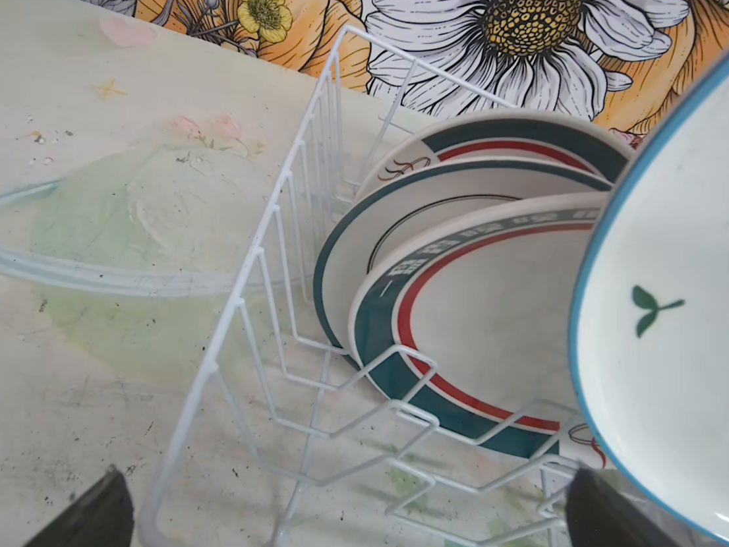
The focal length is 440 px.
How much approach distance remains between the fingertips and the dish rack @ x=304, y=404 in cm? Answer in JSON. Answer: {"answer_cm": 13.9}
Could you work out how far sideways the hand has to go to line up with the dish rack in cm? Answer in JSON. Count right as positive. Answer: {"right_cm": -2.6}
